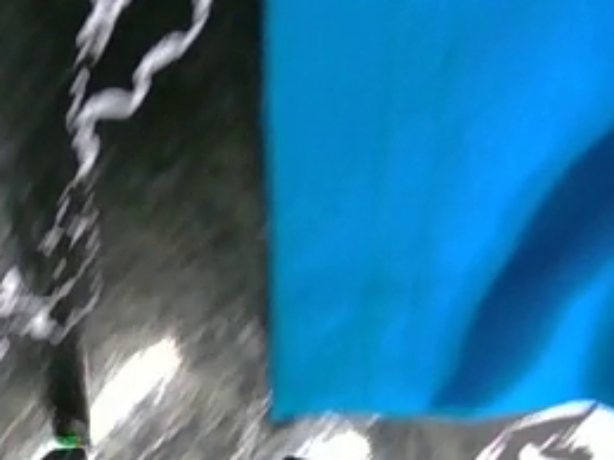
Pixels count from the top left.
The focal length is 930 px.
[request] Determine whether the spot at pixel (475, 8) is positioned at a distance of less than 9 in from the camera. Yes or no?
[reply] Yes
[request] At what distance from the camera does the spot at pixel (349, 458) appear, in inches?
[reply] I'd estimate 6.2 in.
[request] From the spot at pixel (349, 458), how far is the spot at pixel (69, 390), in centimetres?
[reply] 5.0 cm or so.
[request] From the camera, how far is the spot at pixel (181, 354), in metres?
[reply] That's 0.134 m.
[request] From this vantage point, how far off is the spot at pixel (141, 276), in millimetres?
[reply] Roughly 123 mm.
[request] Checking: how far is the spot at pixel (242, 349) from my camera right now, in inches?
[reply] Somewhere near 5.3 in.
